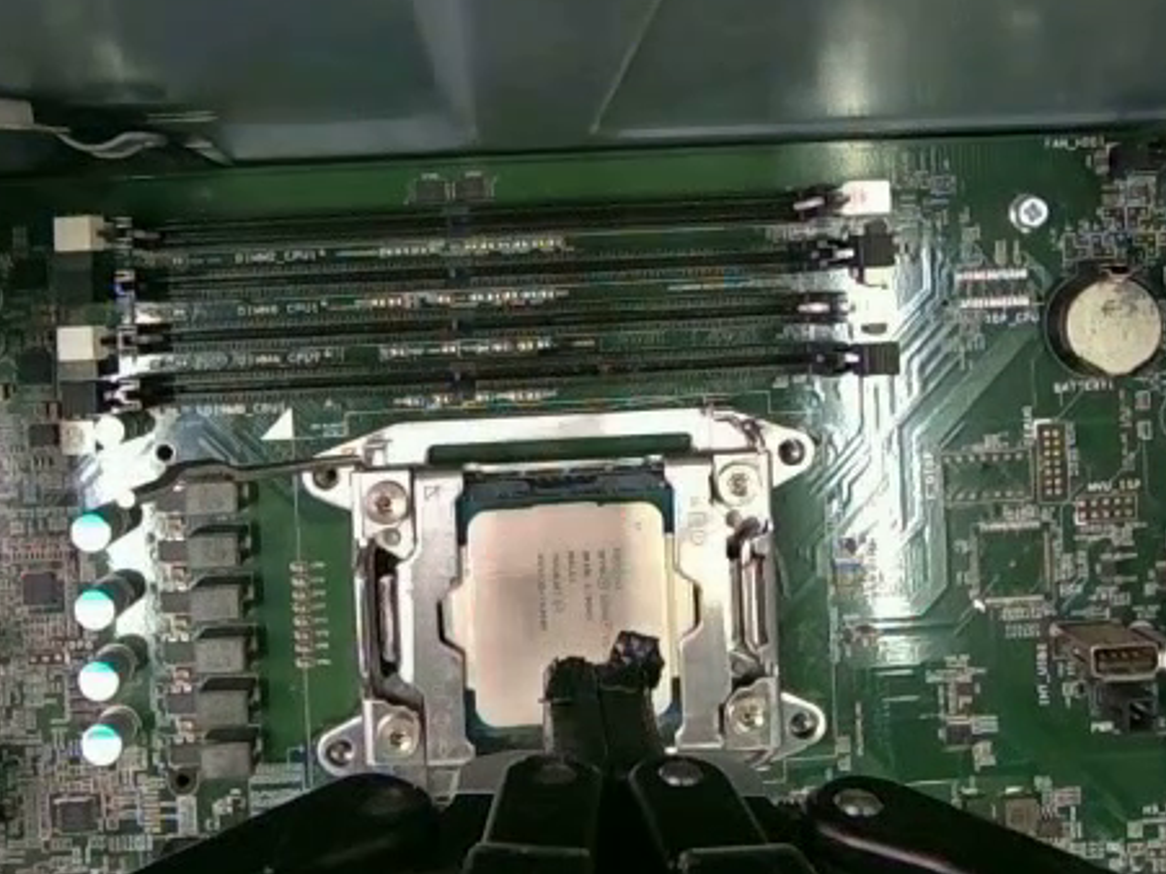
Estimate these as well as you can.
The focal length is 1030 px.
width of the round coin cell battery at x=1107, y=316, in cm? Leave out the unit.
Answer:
2.3
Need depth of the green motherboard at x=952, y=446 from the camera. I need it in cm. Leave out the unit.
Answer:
21.3
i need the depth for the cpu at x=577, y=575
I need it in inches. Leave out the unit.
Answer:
8.0
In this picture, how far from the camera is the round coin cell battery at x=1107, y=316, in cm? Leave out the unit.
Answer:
20.8
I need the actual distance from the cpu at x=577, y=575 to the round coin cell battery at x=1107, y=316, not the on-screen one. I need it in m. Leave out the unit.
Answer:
0.120
